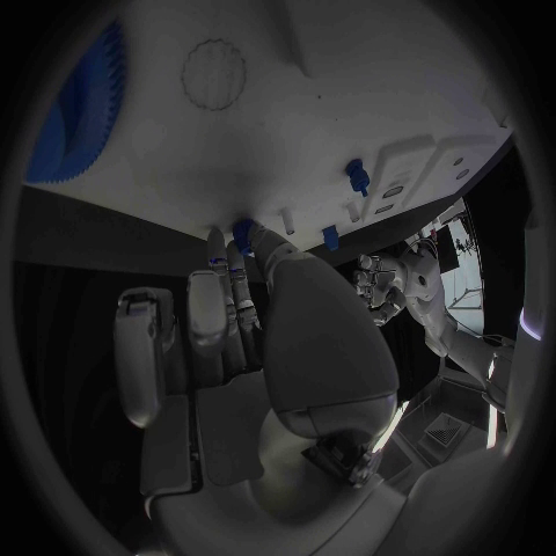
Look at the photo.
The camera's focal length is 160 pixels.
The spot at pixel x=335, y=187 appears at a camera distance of one hundred twenty-three millimetres.
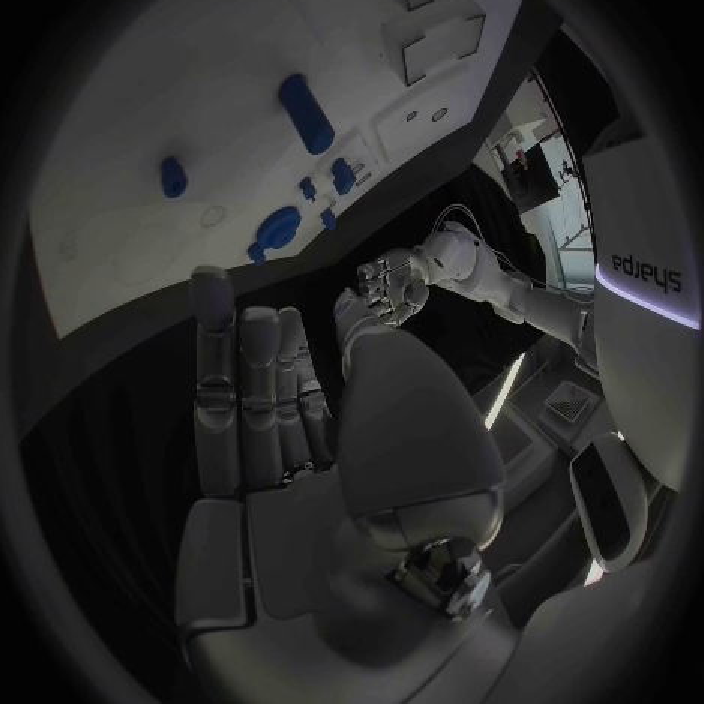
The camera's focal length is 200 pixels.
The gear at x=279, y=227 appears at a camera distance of two hundred twenty-one millimetres.
